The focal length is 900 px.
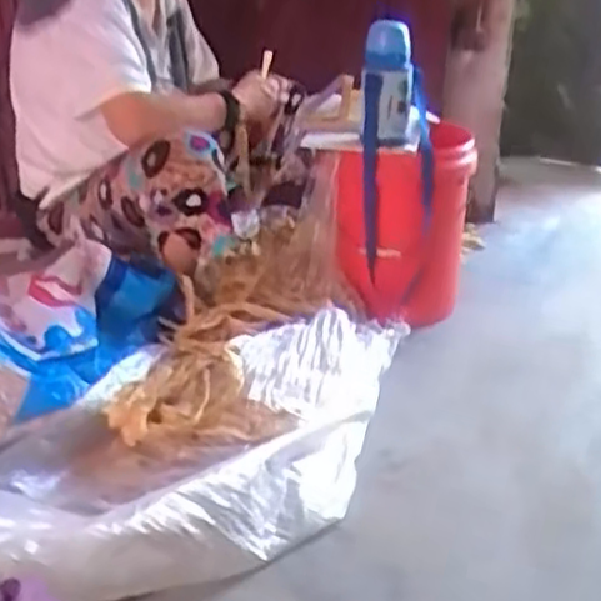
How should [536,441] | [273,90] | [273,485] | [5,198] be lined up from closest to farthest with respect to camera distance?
[273,485], [536,441], [273,90], [5,198]

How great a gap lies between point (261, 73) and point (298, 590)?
3.149ft

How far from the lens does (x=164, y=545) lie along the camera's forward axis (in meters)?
0.98

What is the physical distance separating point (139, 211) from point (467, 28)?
2.996ft

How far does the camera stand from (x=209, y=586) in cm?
101.3

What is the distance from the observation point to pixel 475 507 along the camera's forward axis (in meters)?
1.16

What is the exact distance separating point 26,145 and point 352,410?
80.7 centimetres

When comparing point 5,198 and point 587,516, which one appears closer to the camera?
point 587,516

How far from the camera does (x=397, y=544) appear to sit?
1094 millimetres

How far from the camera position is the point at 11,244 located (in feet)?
6.51

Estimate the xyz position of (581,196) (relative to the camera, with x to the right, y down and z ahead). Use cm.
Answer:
(75.8, -27.9, 241.4)

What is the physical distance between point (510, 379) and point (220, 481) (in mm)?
641

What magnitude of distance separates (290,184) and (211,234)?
0.54 meters

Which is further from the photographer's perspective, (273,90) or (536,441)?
(273,90)

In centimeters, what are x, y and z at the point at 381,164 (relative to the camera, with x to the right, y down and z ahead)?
(14.6, -23.9, 162.4)

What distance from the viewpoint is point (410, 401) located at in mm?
1371

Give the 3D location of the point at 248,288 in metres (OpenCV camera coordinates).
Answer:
(-0.096, -0.021, 1.682)

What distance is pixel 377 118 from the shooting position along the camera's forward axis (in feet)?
5.21

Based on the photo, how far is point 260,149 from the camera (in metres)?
1.92

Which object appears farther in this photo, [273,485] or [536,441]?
[536,441]

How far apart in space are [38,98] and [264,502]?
35.45 inches

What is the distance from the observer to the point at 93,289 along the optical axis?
1449mm

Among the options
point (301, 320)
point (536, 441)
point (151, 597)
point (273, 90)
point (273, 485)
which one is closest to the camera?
point (151, 597)
